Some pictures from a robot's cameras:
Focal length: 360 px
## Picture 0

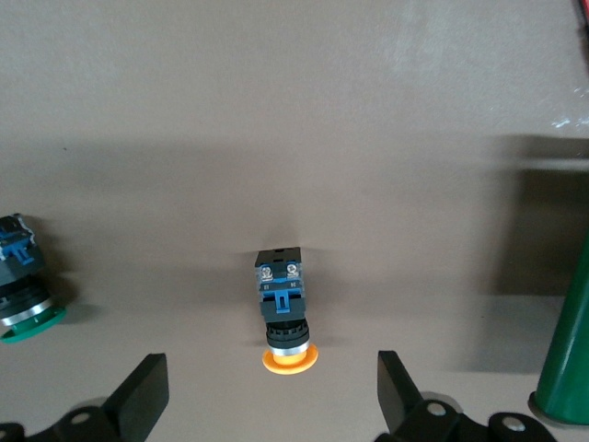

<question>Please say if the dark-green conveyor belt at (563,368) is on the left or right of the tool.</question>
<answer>right</answer>
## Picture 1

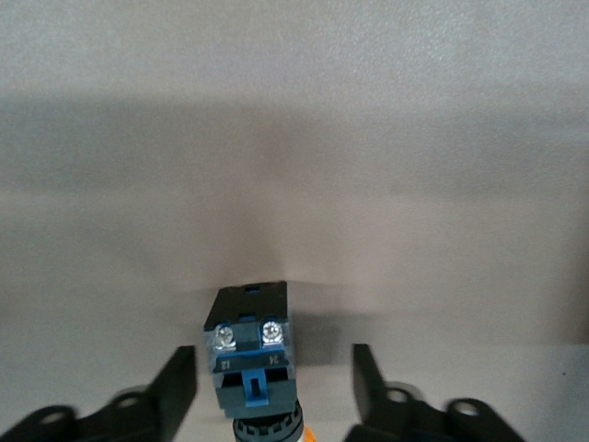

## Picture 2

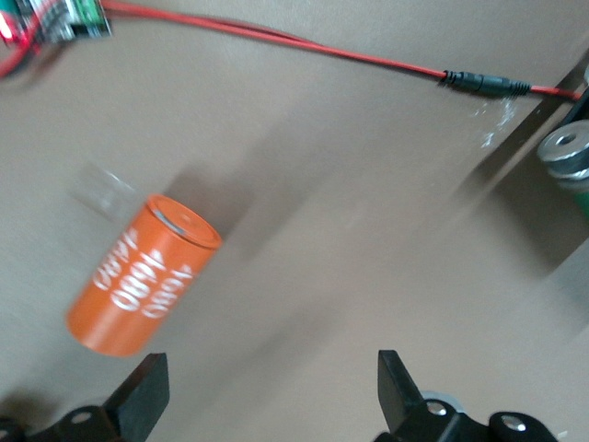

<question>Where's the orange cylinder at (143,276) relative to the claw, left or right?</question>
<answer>left</answer>
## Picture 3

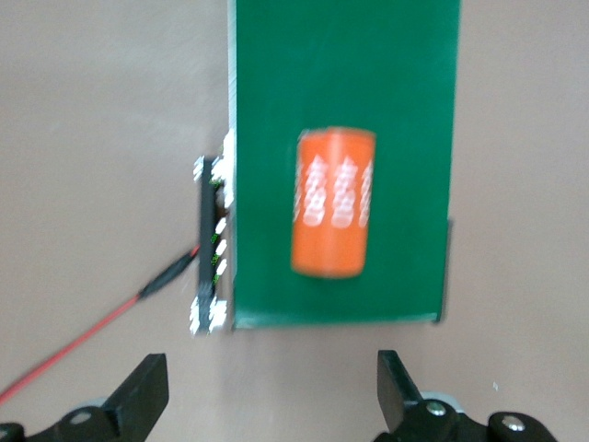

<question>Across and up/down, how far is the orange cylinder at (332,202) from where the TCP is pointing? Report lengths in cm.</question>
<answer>3.2 right, then 7.1 up</answer>
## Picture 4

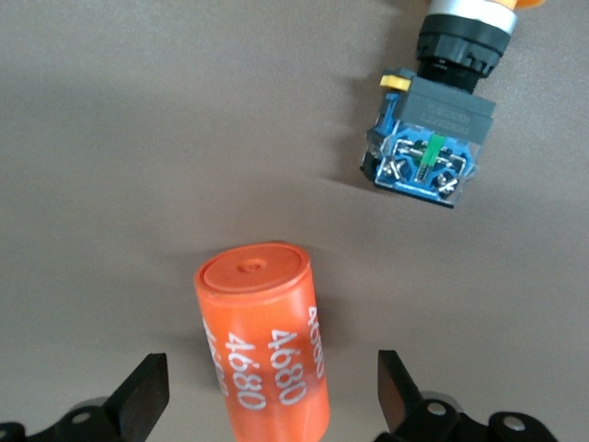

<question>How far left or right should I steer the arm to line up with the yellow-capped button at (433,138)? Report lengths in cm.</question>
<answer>5.8 right</answer>
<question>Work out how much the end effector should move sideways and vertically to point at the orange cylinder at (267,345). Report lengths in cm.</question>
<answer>0.1 left, then 2.2 up</answer>
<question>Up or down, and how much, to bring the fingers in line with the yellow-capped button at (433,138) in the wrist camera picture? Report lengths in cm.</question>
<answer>9.6 up</answer>
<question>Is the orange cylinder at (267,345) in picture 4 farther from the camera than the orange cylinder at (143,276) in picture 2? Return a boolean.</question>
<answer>false</answer>
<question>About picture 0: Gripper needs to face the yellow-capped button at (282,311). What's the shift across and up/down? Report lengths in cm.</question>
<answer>0.1 right, then 0.2 up</answer>
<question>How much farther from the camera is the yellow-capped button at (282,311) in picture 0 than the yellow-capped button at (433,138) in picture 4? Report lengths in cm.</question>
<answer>10.0</answer>
